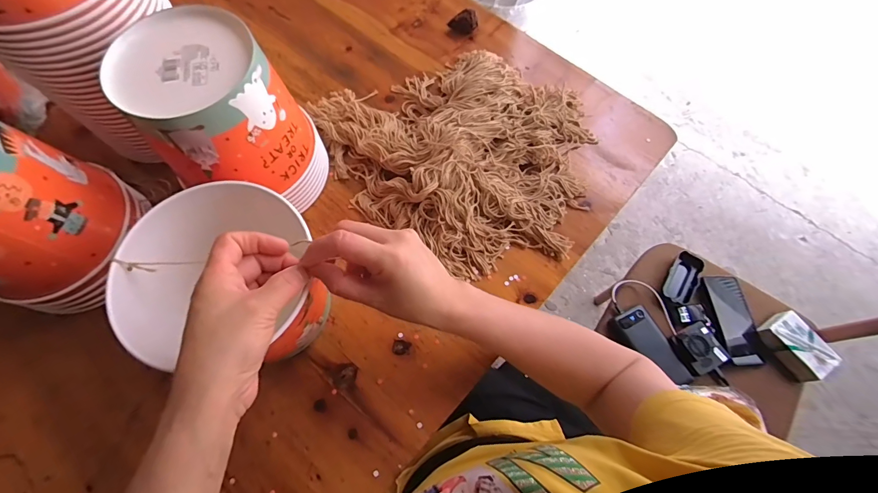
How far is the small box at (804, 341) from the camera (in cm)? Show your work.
Edge pixels: (771, 316), (826, 376)
Physical size ≈ 14.9 cm
Size in the image = sqrt((826 - 771)^2 + (376 - 316)^2) = 81 px
Focal length ≈ 390 px
Distance = focal length * physical size / size in the image = 390 * 14.9 / 81 = 71.7 cm
